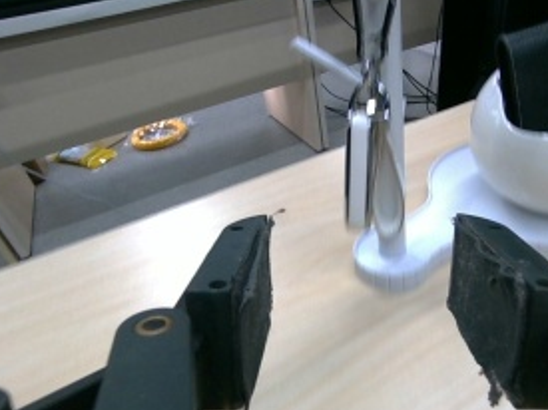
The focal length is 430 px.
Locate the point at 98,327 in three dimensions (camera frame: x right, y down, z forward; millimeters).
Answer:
(-123, 87, 321)

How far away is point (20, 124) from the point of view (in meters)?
1.415

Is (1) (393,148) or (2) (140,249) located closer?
(1) (393,148)

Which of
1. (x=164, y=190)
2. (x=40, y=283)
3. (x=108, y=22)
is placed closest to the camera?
(x=40, y=283)

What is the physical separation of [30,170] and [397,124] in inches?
82.80

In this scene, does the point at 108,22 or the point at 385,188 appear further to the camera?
the point at 108,22

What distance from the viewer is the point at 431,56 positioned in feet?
6.060

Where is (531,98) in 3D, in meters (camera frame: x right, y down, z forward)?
(0.172, -0.072, 0.272)

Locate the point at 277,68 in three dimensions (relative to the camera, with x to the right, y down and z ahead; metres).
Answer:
(0.019, -0.490, 1.576)

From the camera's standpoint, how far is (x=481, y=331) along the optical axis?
3.27 inches

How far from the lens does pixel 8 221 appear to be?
5.074 ft

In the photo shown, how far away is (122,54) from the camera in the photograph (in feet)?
4.612

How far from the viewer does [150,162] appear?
2046 millimetres

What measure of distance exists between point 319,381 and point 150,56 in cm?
137.6

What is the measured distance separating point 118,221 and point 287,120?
0.835 metres

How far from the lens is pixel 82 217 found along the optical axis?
1.743 metres

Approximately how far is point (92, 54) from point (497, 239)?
4.907ft

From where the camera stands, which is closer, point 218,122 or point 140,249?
point 140,249

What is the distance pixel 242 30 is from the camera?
1.472 metres

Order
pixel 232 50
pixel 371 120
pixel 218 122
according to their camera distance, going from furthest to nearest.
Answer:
1. pixel 218 122
2. pixel 232 50
3. pixel 371 120

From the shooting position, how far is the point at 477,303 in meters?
0.084

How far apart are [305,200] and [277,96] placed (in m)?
1.645

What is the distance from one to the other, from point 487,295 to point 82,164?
225.2 centimetres
